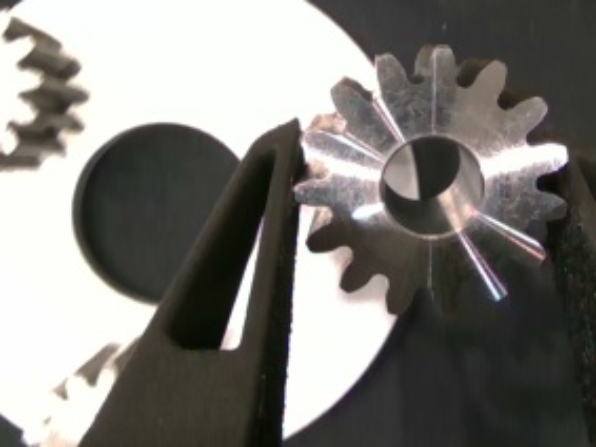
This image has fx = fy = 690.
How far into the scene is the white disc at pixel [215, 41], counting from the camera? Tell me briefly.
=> I'd estimate 7.3 inches.
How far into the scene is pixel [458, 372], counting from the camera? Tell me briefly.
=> I'd estimate 7.7 inches.
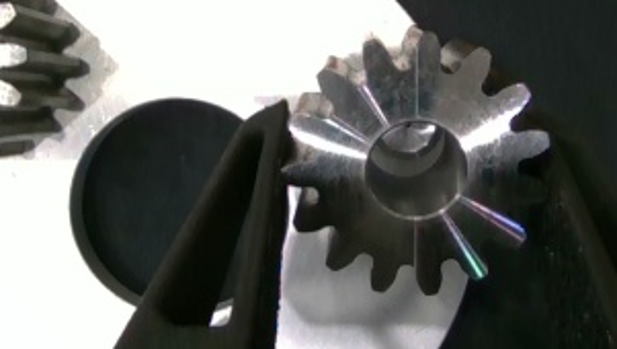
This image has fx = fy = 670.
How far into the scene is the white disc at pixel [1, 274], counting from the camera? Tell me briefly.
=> I'd estimate 6.3 inches.
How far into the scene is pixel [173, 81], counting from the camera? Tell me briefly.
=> I'd estimate 6.1 inches.
